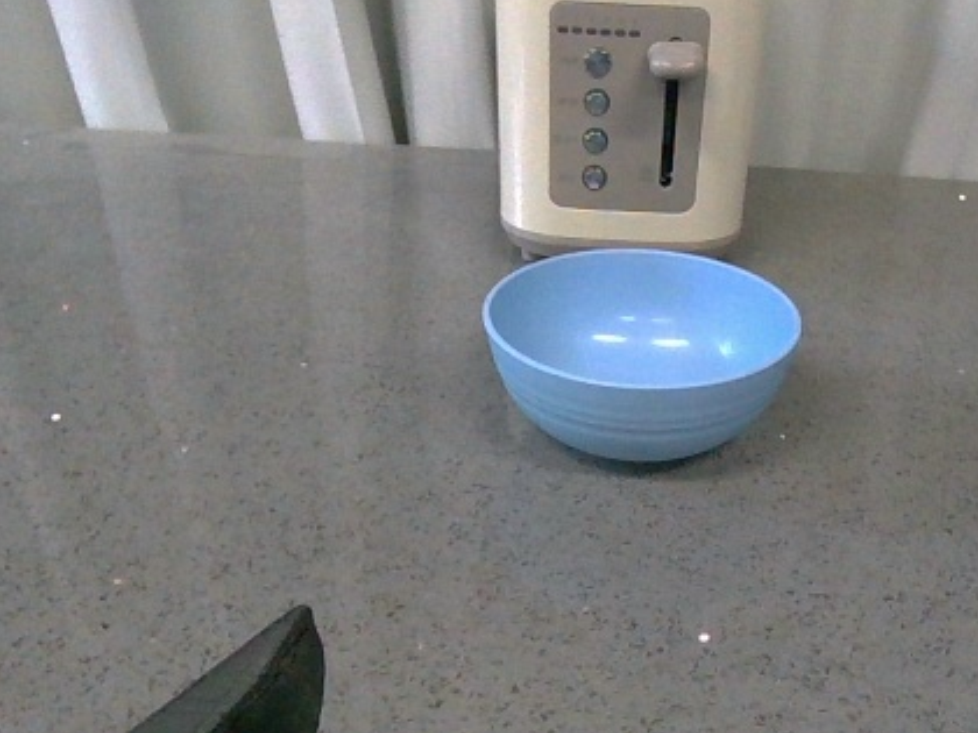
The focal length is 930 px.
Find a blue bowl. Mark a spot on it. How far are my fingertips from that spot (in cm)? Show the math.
Where the fingertips would meet: pixel (695, 642), depth ~ 10.2 cm
Blue bowl: pixel (643, 354), depth ~ 46.0 cm
Ahead = object depth - fingertip depth = 46.0 - 10.2 = 35.8 cm
Right of the fingertips ~ 0.6 cm
Down from the fingertips ~ -6.7 cm
Distance = sqrt(ahead**2 + right**2 + down**2) = sqrt(35.8**2 + 0.6**2 + (-6.7)**2) = 36.4 cm
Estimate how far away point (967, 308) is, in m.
0.549
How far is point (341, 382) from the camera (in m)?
0.444
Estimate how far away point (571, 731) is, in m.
0.271
